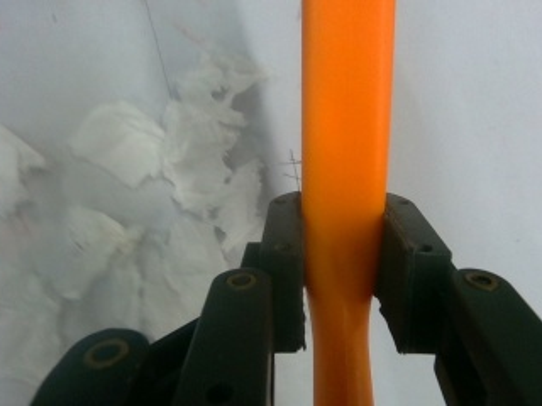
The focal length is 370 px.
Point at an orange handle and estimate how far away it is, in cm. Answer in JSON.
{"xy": [348, 36], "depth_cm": 8.1}
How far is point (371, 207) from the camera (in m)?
0.090
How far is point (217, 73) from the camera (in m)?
0.221
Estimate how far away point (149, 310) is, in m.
0.191
